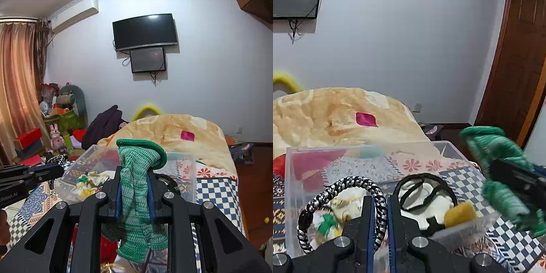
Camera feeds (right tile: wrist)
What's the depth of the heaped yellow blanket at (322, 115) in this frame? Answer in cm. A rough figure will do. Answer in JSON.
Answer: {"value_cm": 72}
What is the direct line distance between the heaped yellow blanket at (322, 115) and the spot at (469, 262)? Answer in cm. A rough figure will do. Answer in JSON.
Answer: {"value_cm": 75}
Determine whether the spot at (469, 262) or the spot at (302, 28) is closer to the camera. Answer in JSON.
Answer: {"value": "spot at (469, 262)"}
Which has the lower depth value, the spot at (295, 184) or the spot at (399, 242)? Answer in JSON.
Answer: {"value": "spot at (399, 242)"}
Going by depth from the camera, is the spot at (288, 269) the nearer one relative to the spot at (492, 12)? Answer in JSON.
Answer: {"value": true}
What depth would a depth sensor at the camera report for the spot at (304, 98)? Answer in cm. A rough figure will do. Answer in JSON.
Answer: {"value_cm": 72}
